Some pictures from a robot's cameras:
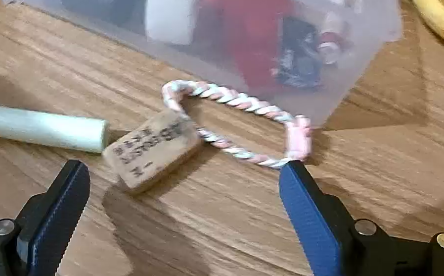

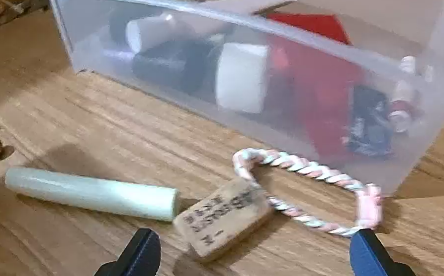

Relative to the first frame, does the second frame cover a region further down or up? up
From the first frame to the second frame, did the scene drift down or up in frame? down
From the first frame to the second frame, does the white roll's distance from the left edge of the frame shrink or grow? grow
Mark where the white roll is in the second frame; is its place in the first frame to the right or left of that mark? left
